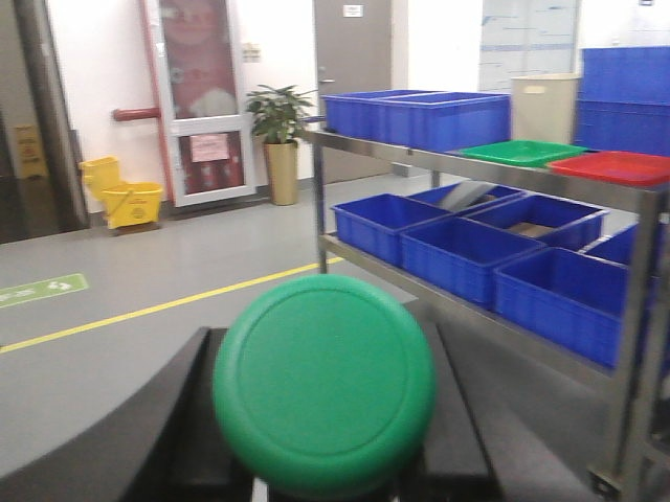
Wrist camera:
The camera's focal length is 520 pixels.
Q1. Check whether the width of the green button at pixel (325,379) is under 0.08 metres.
A) Yes
B) No
A1. A

Q2. I'm trying to tell which is farther from the camera, the green tray at pixel (515,149) or the green button at pixel (325,379).
A) the green tray
B) the green button
A2. A

Q3. What's the camera depth reading for the red tray at pixel (624,167)?
A) 2.75 metres
B) 0.90 metres
C) 1.30 metres
D) 1.89 metres
A3. C

